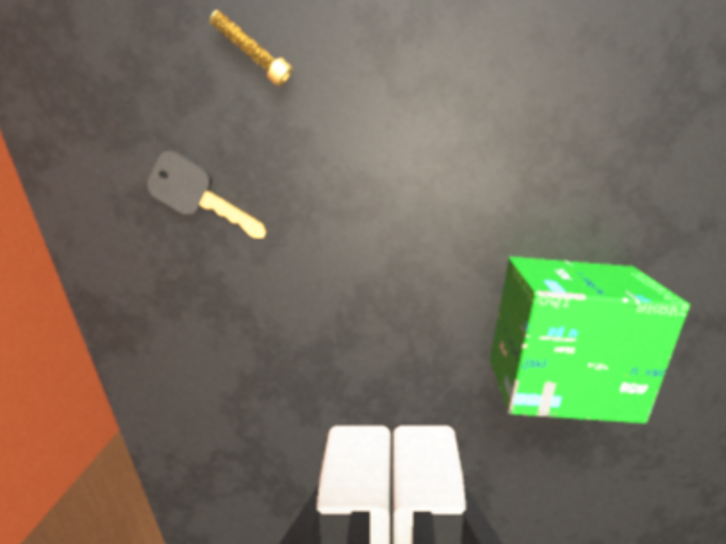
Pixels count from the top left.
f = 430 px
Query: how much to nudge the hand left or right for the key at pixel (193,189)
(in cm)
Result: 8.8 cm left
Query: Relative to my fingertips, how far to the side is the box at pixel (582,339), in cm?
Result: 7.5 cm right
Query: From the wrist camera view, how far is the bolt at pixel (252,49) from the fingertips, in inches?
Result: 6.3 in
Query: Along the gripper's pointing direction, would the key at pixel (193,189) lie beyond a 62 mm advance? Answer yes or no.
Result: yes
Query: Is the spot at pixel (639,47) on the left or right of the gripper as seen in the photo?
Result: right
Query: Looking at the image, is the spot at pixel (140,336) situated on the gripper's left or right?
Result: left
